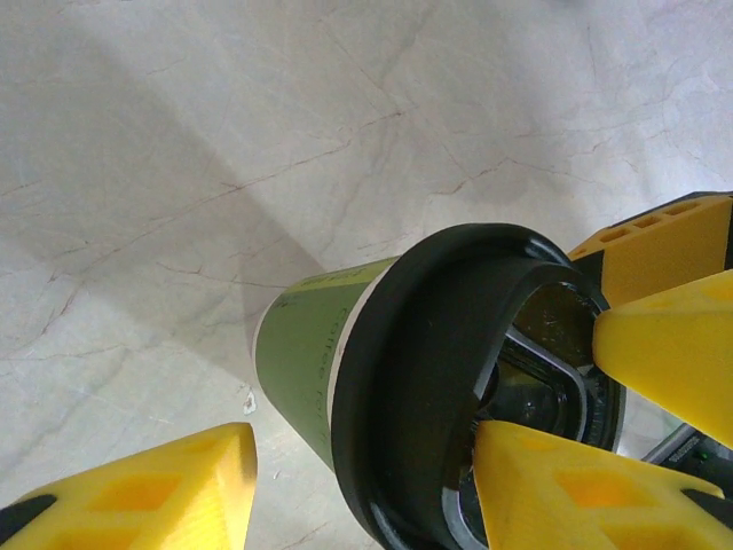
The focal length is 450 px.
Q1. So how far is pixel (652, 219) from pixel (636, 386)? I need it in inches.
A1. 3.4 inches

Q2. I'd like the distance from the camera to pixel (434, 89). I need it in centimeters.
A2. Estimated at 24.6 centimeters.

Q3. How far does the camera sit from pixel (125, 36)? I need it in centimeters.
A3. Somewhere near 16.9 centimeters.

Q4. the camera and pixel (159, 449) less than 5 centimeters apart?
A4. No

